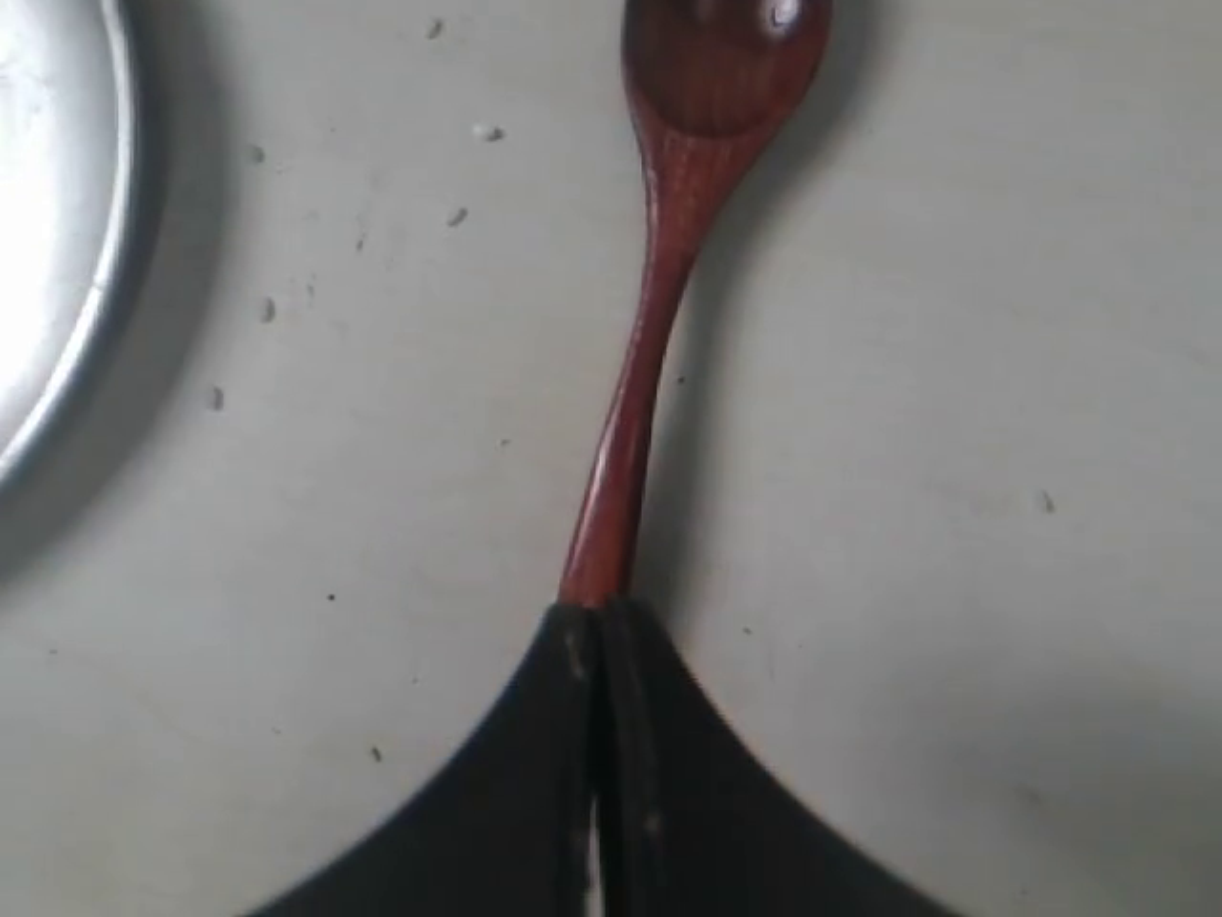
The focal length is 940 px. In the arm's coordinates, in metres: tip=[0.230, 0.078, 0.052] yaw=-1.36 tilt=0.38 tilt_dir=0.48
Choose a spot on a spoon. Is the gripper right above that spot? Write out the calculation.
Spoon: pixel (718, 71)
Spot straight below the gripper: (632, 589)
Offset right in the image ≈ 0.014 m
Offset up in the image ≈ 0.099 m
Image right, in the arm's axes = (cos(yaw), sin(yaw)) = (cos(-1.36), sin(-1.36)) = (0.209, -0.978)
Image up, in the arm's axes = (-sin(yaw), cos(yaw)) = (0.978, 0.209)
Move = offset right · image right + offset up · image up = 0.014 · (0.209, -0.978) + 0.099 · (0.978, 0.209) = (0.100, 0.007) m
Goal = tip + move = (0.230, 0.078) + (0.100, 0.007) = (0.330, 0.085) m
Length of the move = √(0.100² + 0.007²) = 0.100 m
Lined up (within 0.02 m)? 0.100 ≥ 0.02, so no
